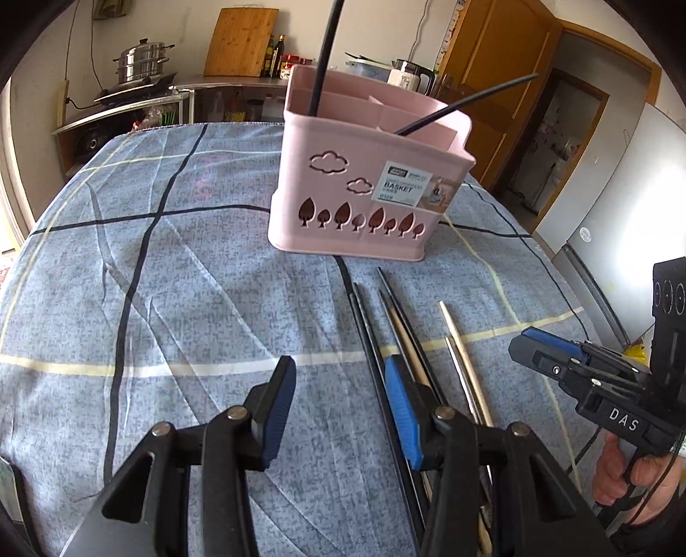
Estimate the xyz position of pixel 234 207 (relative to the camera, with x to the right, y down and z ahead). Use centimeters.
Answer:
(-9.8, -8.2, 22.5)

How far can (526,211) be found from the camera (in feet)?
9.36

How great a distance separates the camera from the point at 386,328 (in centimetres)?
18.2

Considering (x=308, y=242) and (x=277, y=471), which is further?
(x=308, y=242)

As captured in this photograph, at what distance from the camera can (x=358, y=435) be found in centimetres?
13.1

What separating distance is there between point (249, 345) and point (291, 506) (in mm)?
95

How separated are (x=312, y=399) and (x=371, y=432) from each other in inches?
1.53

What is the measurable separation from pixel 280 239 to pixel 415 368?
0.14m

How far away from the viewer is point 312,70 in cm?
16.7

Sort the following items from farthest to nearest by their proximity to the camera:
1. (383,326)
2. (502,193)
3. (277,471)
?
(502,193) → (383,326) → (277,471)

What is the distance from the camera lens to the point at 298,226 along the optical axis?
200mm

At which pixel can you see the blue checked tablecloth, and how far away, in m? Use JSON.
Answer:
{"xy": [172, 279], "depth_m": 0.162}

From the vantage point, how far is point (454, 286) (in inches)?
9.04

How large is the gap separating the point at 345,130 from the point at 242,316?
134 millimetres

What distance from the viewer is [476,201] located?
0.40 metres

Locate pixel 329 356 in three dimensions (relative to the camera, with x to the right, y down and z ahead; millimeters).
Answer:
(-6, 38, 158)

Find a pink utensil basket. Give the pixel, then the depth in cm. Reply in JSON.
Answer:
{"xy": [369, 189], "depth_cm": 17.9}

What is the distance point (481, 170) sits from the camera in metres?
1.48

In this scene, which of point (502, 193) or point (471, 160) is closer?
point (471, 160)
